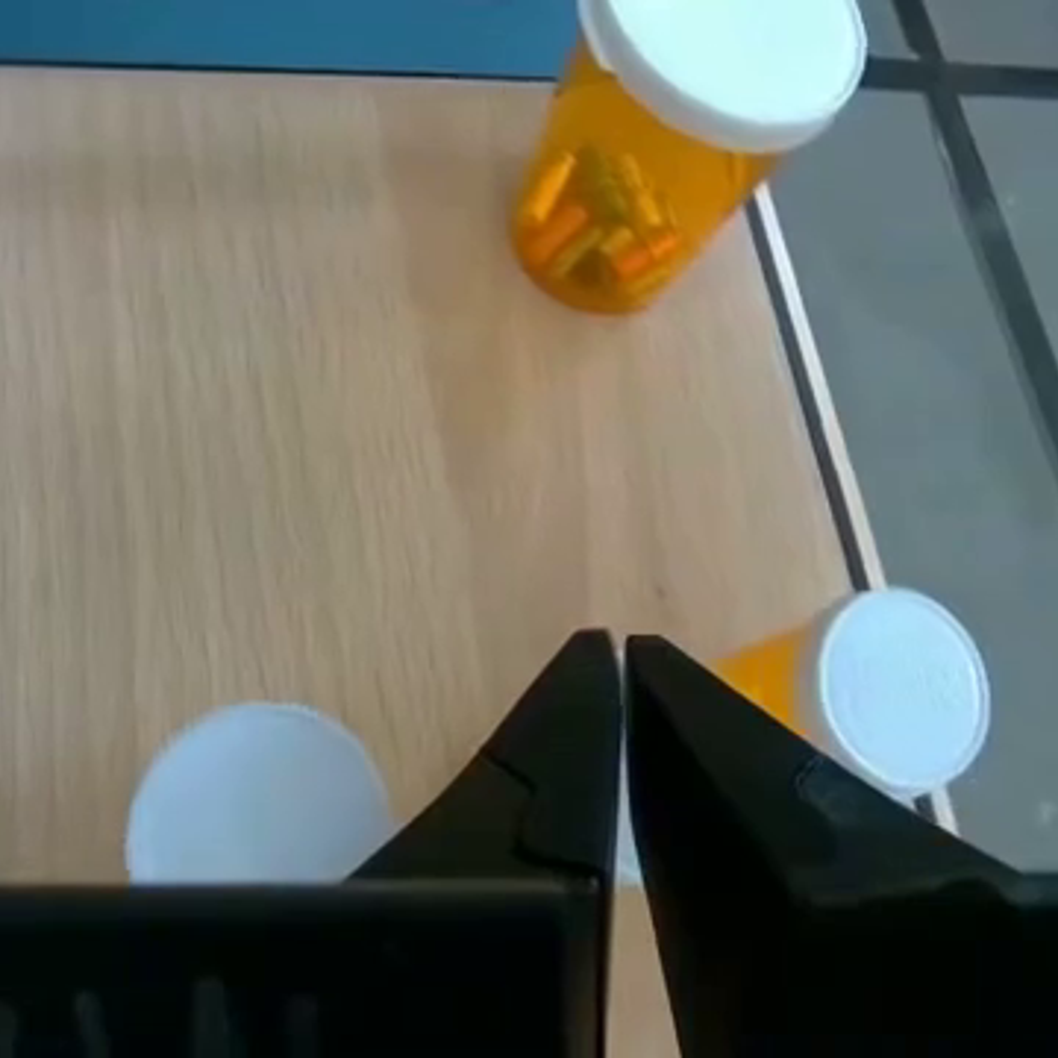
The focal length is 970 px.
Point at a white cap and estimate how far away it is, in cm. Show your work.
Pixel: (745, 69)
Edge pixels: (618, 76), (859, 76)
Apparent span = 859 - 618 = 241 px
Physical span ≈ 3.8 cm
Distance from the camera = focal length * physical span / apparent span = 970 * 3.8 / 241 = 15.3 cm
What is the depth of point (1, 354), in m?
0.17
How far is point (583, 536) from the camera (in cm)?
18.6
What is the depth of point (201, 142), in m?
0.19
